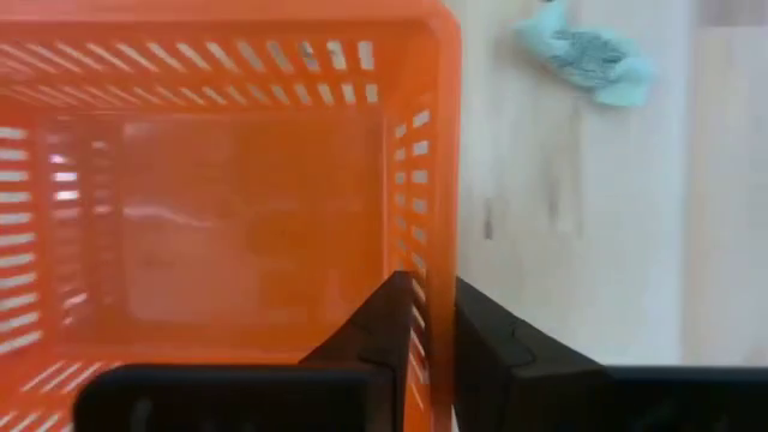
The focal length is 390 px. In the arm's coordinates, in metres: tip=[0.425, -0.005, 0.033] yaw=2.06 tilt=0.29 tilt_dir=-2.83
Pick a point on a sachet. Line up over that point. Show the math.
Sachet: at (588, 58)
Going straight down, the gripper lands at: (406, 259)
Error right in the image ≈ 0.065 m
Error up in the image ≈ 0.074 m
Image right, in the arm's axes = (cos(yaw), sin(yaw)) = (cos(2.06), sin(2.06)) = (-0.470, 0.883)
Image up, in the arm's axes = (-sin(yaw), cos(yaw)) = (-0.883, -0.470)
Move = error right × image right + error up × image up = 0.065 × (-0.470, 0.883) + 0.074 × (-0.883, -0.470) = (-0.096, 0.023) m
New position = tip + move = (0.425, -0.005) + (-0.096, 0.023) = (0.329, 0.018) m
Distance to move = √((-0.096)² + 0.023²) = 0.099 m
Lined up before moving (within 0.02 m)? 0.099 ≥ 0.02, so no
